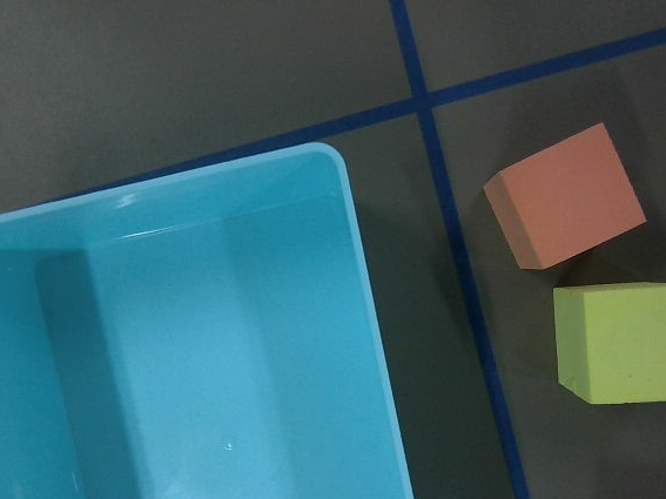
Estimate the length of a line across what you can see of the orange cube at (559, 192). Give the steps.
Physical size ≈ 6.1 cm
Edge pixels: (540, 151), (587, 250)
Apparent size = sqrt((587 - 540)^2 + (250 - 151)^2) = 110 px
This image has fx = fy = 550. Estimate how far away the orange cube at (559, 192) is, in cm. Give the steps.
Distance = focal length * physical size / apparent size = 550 * 6.1 / 110 = 30.5 cm
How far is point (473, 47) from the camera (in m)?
0.356
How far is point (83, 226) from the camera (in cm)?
31.5
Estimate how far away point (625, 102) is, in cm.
35.3
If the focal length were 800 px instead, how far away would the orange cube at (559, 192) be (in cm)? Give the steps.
Distance = focal length * physical size / apparent size = 800 * 6.1 / 110 = 44.4 cm
